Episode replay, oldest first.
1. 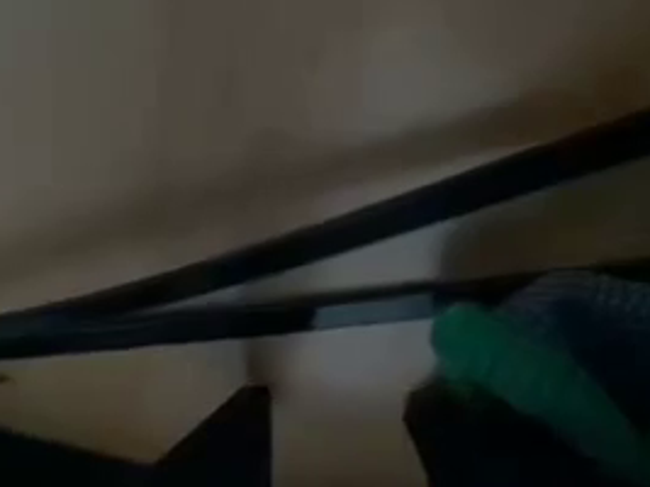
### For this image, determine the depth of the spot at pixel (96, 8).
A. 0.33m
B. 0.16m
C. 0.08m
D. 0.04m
C.

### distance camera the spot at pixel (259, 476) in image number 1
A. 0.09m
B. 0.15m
A.

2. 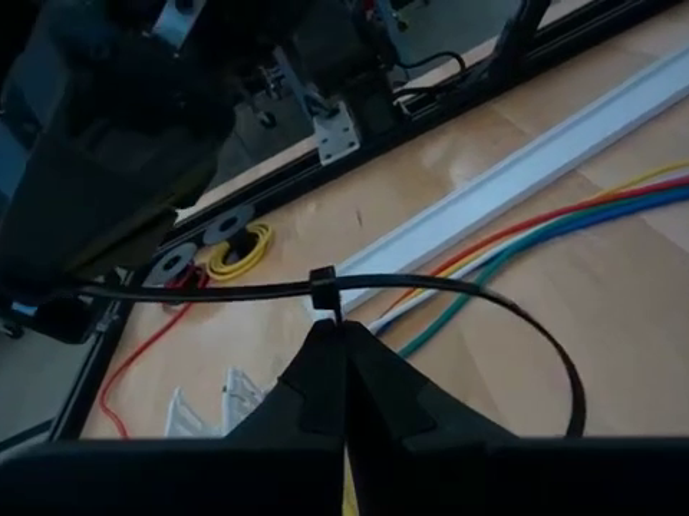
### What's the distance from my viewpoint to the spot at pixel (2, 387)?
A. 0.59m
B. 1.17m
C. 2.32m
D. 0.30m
C.

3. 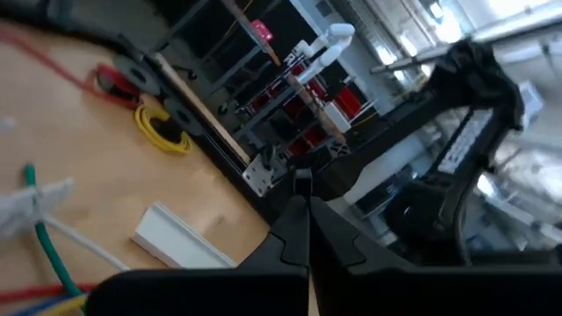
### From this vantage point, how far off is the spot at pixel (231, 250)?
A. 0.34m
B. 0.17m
A.

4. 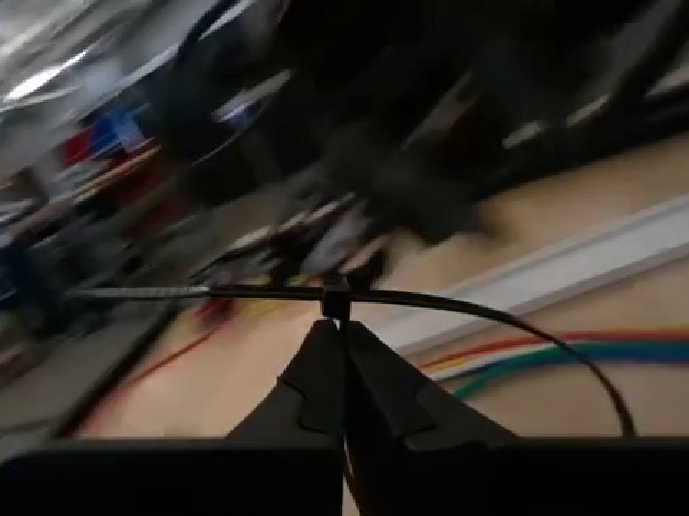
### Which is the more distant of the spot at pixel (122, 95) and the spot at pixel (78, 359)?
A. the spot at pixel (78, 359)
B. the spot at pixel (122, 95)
B.

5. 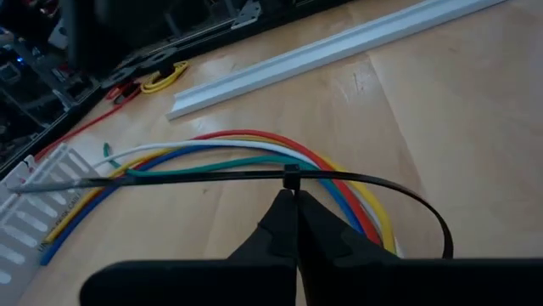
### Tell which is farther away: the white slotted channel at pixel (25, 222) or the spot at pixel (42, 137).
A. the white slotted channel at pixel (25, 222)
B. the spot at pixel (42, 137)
B.

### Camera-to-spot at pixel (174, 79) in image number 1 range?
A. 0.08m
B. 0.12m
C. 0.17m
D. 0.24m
A.

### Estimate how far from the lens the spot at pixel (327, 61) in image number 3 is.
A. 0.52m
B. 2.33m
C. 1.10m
B.

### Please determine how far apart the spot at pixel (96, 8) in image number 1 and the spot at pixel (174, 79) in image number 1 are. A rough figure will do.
0.01m.

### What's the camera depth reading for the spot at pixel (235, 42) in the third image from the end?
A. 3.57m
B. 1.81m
A.

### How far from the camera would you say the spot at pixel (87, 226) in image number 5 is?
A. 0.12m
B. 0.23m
B.

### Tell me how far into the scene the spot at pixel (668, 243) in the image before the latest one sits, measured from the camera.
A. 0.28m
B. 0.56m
A.

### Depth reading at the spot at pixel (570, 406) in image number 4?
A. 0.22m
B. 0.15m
A.

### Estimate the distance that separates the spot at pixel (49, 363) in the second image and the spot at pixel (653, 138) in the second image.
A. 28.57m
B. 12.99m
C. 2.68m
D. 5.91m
C.

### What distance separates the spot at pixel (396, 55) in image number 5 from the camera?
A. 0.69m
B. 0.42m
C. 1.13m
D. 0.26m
D.

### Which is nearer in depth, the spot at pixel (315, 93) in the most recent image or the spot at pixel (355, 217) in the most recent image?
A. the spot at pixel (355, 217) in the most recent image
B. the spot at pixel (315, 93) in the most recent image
A.

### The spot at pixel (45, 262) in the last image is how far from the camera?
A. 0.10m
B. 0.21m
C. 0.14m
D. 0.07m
B.

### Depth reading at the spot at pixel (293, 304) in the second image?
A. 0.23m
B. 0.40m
B.

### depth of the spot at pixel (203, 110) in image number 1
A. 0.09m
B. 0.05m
A.

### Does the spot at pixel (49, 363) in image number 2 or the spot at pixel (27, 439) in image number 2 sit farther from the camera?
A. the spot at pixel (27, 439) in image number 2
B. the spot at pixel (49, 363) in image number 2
B.

